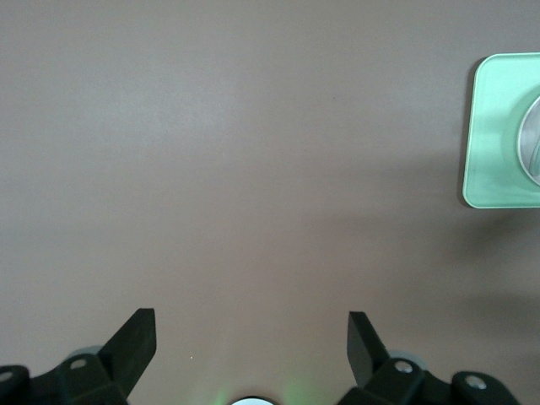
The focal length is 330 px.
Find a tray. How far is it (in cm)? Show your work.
Position in the image: (498, 126)
Edges: (500, 54), (500, 208)
Size in pixels = 208 - 54 = 154 px
True size ≈ 27.1 cm
Distance = focal length × true size / size in pixels = 330 × 27.1 / 154 = 58.1 cm
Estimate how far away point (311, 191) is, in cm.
61.0
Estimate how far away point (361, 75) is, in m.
0.567
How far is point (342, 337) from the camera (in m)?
0.669
